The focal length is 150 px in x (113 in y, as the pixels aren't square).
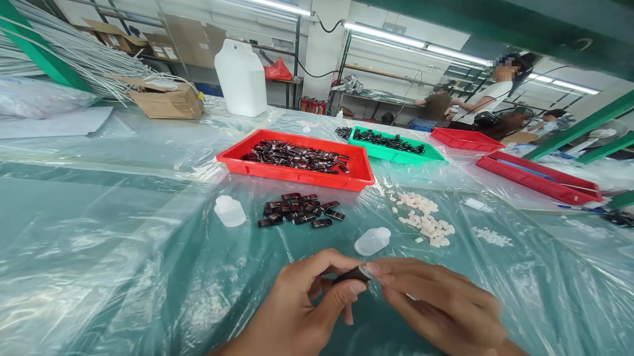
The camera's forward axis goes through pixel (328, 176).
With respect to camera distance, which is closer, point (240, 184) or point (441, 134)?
point (240, 184)

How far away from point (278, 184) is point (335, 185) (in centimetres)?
13.8

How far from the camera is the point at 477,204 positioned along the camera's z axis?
438 mm

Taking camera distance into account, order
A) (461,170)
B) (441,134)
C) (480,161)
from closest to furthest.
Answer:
1. (461,170)
2. (480,161)
3. (441,134)

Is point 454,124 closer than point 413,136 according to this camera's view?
No

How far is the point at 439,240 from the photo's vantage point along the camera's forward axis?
31.7 cm

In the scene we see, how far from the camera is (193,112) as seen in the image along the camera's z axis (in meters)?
0.549

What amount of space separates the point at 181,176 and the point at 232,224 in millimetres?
205

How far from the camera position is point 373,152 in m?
0.557

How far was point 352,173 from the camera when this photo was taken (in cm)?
47.0

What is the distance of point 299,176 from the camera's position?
0.376 metres

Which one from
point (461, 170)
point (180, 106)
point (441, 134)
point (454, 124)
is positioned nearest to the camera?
point (180, 106)

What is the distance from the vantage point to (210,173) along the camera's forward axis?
1.184 feet

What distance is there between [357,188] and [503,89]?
1.750 metres

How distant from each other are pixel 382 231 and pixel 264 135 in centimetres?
49.0

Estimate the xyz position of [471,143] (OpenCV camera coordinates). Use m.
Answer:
(0.806, -0.251, 0.873)

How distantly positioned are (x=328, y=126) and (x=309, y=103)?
237.7 cm

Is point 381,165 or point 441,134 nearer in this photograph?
point 381,165

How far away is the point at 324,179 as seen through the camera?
37.6 cm

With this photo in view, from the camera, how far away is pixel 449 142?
0.902 metres

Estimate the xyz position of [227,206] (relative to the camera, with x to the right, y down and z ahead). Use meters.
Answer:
(-0.151, 0.059, 0.230)

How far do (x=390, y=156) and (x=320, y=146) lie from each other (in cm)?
26.1

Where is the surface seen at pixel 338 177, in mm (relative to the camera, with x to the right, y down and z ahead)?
(24, 3, 371)
